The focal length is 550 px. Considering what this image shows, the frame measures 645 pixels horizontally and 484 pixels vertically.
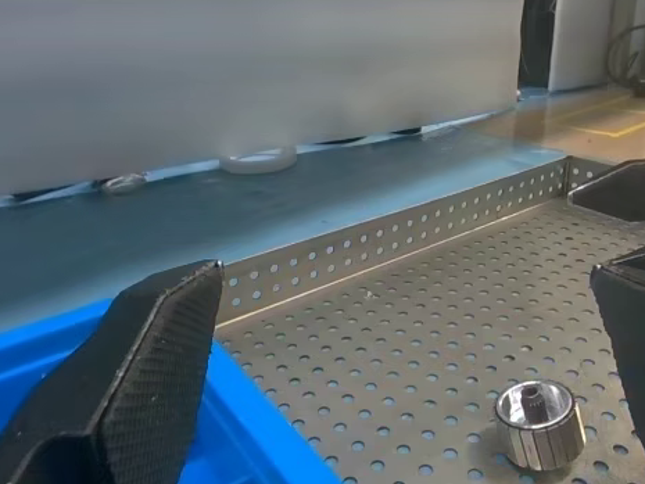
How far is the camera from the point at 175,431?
80mm

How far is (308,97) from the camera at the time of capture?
0.691 metres

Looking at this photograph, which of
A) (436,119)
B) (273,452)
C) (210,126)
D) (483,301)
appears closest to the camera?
(273,452)

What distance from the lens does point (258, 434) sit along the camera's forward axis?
19.5cm

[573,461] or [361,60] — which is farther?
[361,60]

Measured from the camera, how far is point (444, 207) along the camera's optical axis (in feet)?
1.445

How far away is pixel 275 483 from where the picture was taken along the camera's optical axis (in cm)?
18.3

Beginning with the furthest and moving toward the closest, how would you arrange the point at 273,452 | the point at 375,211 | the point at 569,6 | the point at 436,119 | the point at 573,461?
the point at 569,6, the point at 436,119, the point at 375,211, the point at 573,461, the point at 273,452

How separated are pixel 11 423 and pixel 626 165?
24.8 cm

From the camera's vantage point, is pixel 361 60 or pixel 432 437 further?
pixel 361 60

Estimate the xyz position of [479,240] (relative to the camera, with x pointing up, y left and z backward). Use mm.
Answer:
(1, -129, -445)

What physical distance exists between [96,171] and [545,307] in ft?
1.610

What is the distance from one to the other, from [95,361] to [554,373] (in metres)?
0.268

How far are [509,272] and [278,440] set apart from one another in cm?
25.4

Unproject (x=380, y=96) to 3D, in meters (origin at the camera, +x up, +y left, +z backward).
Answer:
(0.199, -0.080, -0.740)

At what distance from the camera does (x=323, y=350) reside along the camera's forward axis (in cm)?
32.0

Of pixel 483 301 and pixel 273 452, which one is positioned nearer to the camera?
pixel 273 452

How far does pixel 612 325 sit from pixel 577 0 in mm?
1022

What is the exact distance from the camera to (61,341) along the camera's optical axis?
0.259 metres

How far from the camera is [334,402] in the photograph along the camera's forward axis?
0.899 ft

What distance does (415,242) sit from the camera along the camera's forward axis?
1.408 feet

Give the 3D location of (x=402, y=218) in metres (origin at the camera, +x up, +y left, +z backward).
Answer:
(0.018, -0.062, -0.418)

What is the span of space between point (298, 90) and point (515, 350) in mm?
473
